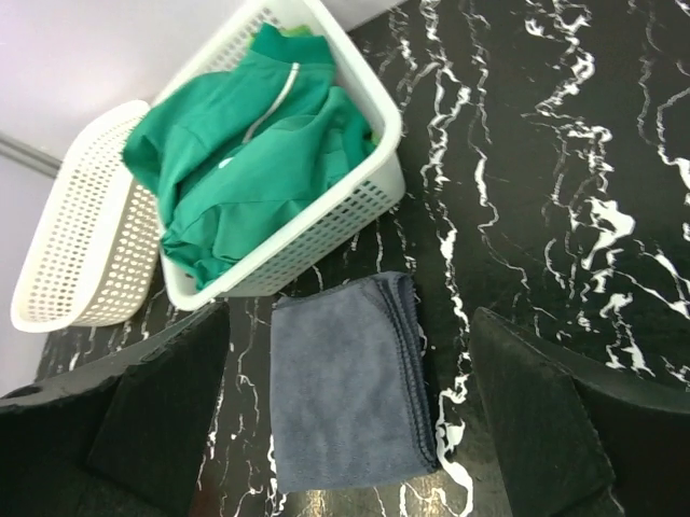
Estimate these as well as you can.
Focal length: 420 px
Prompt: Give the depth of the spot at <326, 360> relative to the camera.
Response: Approx. 37.8 centimetres

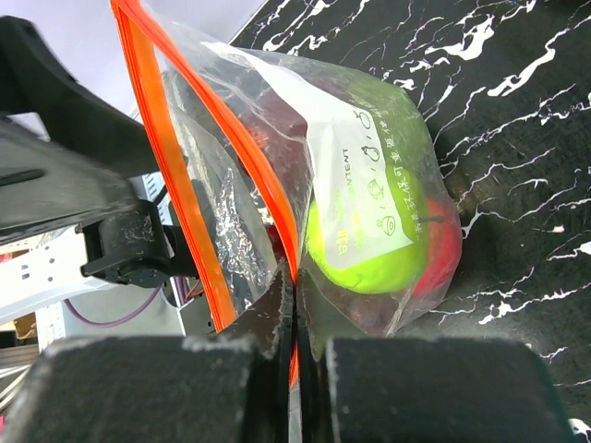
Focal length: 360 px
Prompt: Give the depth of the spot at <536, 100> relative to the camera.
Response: Approx. 28.1 centimetres

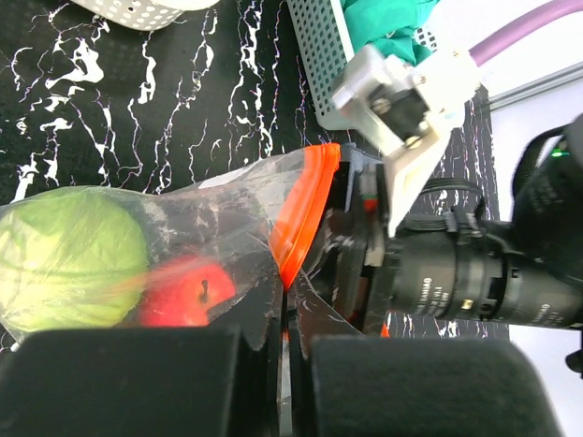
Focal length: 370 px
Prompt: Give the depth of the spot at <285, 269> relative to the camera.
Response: Approx. 12.0 centimetres

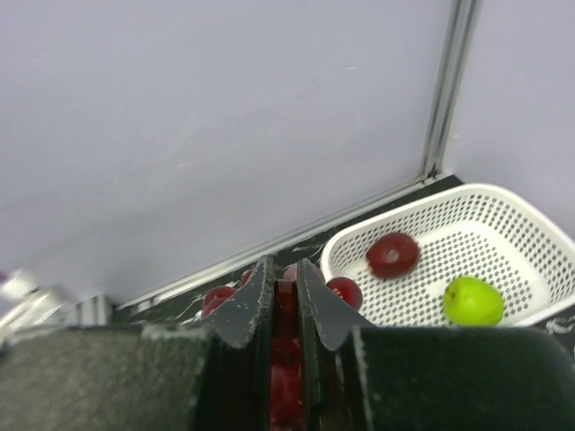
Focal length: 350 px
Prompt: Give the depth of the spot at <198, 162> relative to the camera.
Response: Approx. 54.9 centimetres

